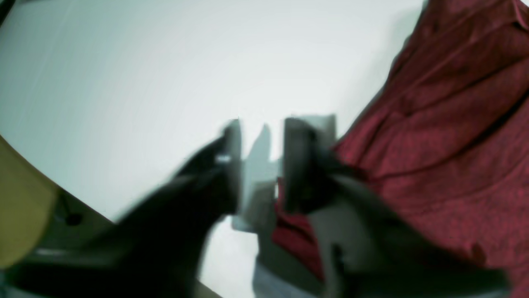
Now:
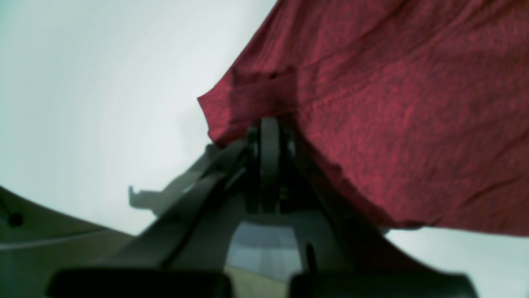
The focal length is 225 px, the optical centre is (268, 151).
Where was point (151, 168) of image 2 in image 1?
[226, 229]
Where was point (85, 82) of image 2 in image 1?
[190, 151]
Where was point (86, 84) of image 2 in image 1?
[190, 152]
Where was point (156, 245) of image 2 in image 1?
on the gripper
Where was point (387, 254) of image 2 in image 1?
on the gripper
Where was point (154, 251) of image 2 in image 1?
on the gripper
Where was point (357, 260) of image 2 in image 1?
on the gripper
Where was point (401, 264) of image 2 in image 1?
on the gripper
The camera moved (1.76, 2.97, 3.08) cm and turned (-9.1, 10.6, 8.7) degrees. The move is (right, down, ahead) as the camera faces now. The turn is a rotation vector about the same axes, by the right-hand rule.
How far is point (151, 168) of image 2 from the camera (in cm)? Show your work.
In image 1: (226, 229)
Lens distortion: small
Without the rotation = (226, 229) rotated by (9.1, -10.6, -8.7) degrees = (194, 202)
Disparity in x = 194 - 151 = 43 px
Pixels from centre = 194 - 268 = -74 px
Depth = (focal length * move right - pixels from centre * move ahead) / disparity = (225 * 1.76 - (-74) * 3.08) / 43 = (396 - (-227.92)) / 43 = 623.92 / 43 = 14.5 cm
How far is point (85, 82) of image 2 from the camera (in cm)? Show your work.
In image 1: (190, 151)
Lens distortion: small
Without the rotation = (190, 151) rotated by (9.1, -10.6, -8.7) degrees = (137, 130)
Disparity in x = 137 - 85 = 52 px
Pixels from centre = 137 - 268 = -131 px
Depth = (focal length * move right - pixels from centre * move ahead) / disparity = (225 * 1.76 - (-131) * 3.08) / 52 = (396 - (-403.48)) / 52 = 799.48 / 52 = 15.4 cm
